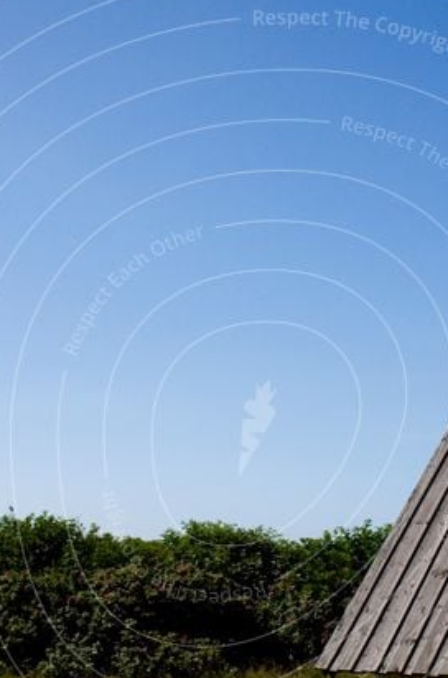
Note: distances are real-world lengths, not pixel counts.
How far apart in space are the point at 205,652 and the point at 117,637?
1.66m

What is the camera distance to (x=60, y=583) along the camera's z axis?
19377 millimetres

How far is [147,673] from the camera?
61.7ft

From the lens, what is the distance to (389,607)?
39.5ft

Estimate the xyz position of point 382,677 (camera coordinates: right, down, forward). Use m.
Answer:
(1.81, 3.85, 11.77)

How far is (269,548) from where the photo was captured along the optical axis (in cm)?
2078

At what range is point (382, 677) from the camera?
1177 cm

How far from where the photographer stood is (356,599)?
1234cm

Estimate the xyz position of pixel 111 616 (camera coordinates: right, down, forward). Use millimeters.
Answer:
(-2077, 5060, 19135)

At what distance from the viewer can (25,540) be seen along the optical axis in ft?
65.5

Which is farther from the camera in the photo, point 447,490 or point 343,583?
point 343,583

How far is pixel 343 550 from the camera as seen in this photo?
68.0 feet

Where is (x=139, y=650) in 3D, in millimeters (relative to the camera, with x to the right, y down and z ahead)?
(-1561, 5675, 18995)

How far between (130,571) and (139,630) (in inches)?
45.7

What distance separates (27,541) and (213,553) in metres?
3.58

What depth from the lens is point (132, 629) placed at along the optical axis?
19169 mm

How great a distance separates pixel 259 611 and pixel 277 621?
0.42m

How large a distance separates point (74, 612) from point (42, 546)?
158 cm

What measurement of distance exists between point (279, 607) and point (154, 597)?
8.13ft
